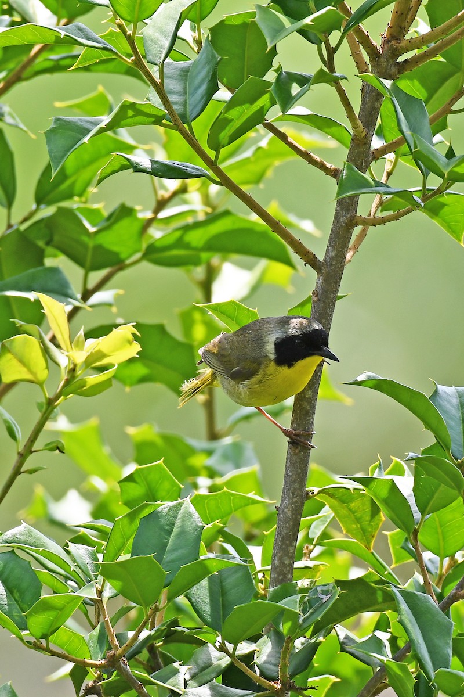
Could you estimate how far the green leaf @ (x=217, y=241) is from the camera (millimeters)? The green leaf @ (x=217, y=241) sits about 716 mm away.
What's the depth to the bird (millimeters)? About 751 mm.
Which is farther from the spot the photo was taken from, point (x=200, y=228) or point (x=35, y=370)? point (x=200, y=228)
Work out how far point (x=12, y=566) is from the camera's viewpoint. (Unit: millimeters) It's 484 mm away.
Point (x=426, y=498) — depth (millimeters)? 501 mm or so.
